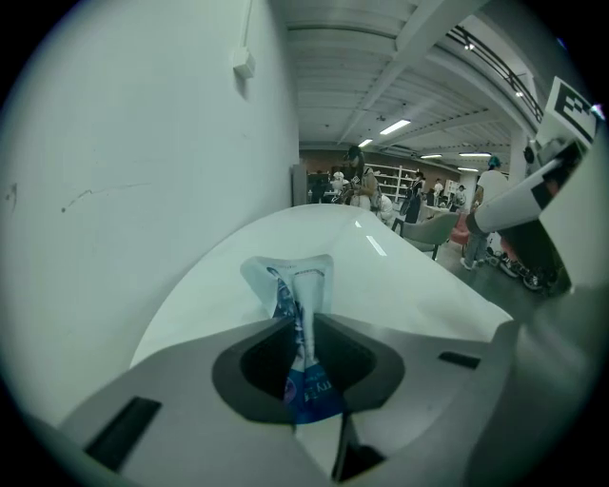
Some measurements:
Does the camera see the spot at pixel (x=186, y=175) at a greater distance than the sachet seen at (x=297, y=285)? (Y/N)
Y

